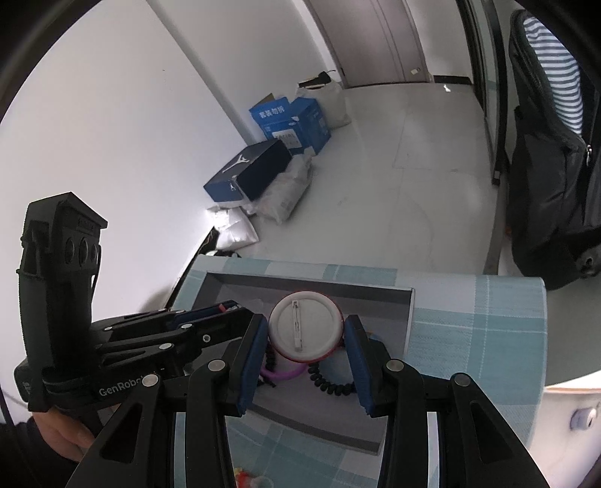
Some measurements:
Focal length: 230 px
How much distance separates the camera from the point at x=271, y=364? 18.6cm
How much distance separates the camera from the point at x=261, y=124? 110.5cm
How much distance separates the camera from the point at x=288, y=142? 115.9cm
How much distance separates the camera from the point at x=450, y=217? 67.1cm
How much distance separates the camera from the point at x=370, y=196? 86.7cm
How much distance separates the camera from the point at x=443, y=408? 5.9cm
